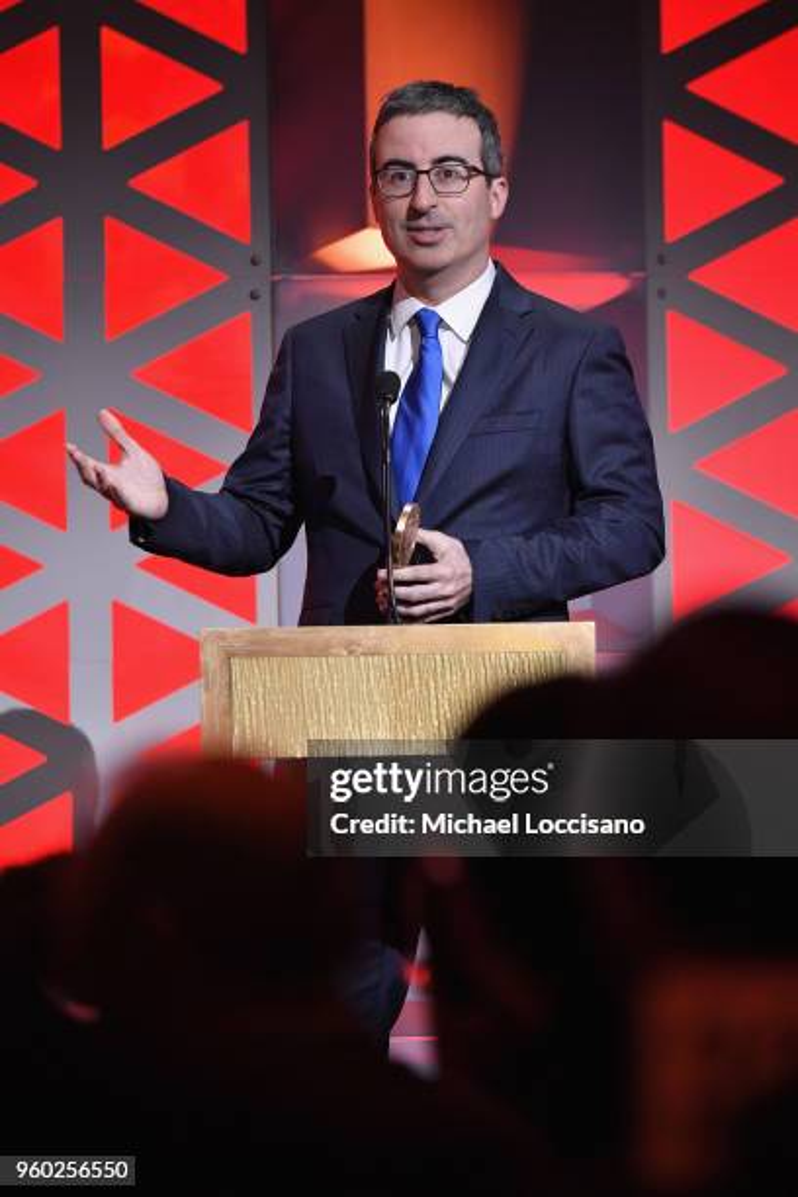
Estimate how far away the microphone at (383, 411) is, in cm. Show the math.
Edges: (386, 370), (386, 621)
Real span parallel to the image plane ≈ 28.9 cm
Span in pixels = 621 - 370 = 251 px
Focal length ≈ 6690 px
Depth = focal length · real span / span in pixels = 6690 · 28.9 / 251 = 770.3 cm
